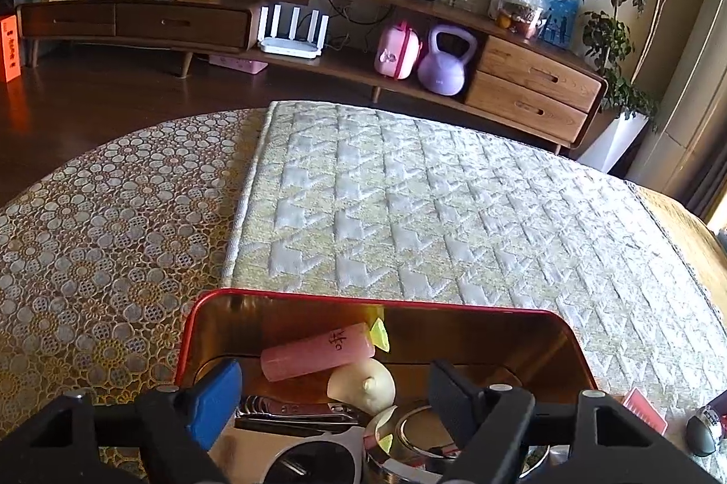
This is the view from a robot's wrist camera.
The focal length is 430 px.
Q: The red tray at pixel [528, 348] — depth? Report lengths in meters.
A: It's roughly 0.210 meters from the lens.
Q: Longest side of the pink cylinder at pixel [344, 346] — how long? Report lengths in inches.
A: close to 2.1 inches
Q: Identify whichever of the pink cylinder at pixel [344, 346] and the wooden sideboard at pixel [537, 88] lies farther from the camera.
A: The wooden sideboard.
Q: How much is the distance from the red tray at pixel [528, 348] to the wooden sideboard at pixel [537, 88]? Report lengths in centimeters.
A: Somewhere around 151.0 centimeters.
